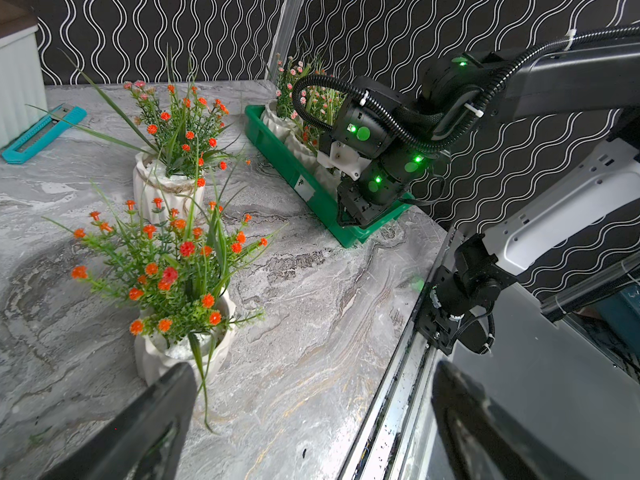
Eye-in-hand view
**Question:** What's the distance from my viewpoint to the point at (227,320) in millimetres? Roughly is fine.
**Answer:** Somewhere near 230 mm.

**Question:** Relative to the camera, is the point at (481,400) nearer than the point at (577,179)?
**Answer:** yes

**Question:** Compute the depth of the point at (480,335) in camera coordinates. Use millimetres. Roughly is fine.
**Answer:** Roughly 488 mm from the viewpoint.

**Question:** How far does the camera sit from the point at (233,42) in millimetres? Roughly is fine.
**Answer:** 723 mm.

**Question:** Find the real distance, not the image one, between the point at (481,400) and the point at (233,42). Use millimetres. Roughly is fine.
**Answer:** Somewhere around 900 mm.

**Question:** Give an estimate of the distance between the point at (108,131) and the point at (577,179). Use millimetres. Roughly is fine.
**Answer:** Approximately 687 mm.

